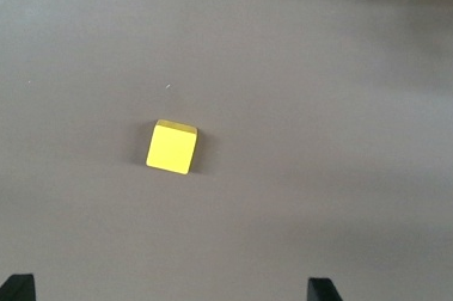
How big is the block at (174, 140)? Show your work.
True size: about 5.6 cm
Endpoints: (167, 170), (178, 123)
Size in the image = sqrt((178 - 167)^2 + (170 - 123)^2) = 48 px
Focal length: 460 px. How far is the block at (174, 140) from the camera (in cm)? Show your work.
Distance from the camera = focal length * true size / size in the image = 460 * 5.6 / 48 = 53.7 cm
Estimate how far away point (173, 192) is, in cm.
59.9
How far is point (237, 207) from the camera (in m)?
0.600
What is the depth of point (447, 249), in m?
0.603
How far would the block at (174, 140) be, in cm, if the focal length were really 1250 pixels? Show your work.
Distance from the camera = focal length * true size / size in the image = 1250 * 5.6 / 48 = 145.8 cm
